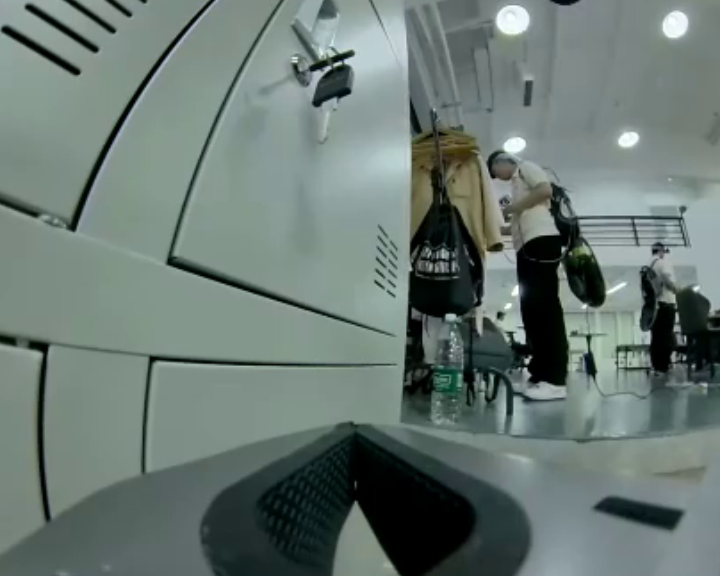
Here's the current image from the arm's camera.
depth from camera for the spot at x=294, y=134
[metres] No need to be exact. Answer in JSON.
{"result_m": 0.14}
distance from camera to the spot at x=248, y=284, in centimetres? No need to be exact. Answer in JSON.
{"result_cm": 11}
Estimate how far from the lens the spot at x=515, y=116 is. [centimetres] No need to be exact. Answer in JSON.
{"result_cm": 462}
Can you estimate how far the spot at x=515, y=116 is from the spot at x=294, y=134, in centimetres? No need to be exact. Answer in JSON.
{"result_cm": 654}
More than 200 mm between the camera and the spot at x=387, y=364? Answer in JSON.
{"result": true}
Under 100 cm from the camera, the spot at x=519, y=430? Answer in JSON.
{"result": true}
